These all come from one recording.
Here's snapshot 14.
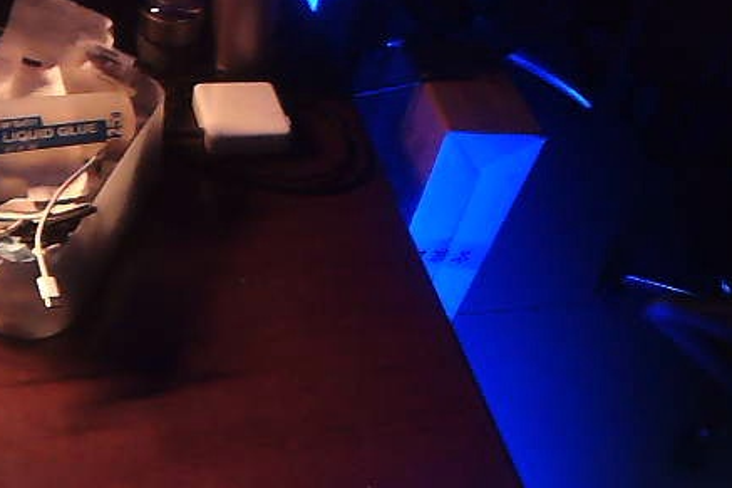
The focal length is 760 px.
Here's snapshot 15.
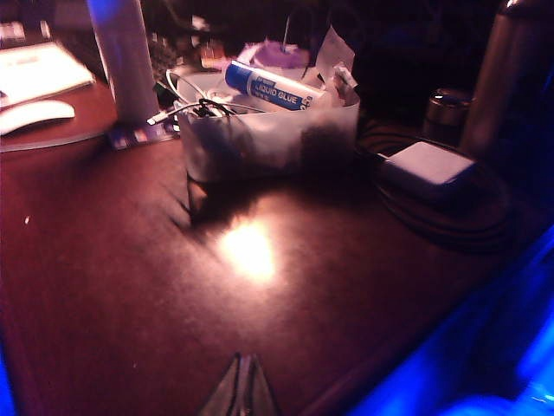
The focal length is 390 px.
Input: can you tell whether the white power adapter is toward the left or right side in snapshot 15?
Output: Right.
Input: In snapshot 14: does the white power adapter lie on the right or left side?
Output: Left.
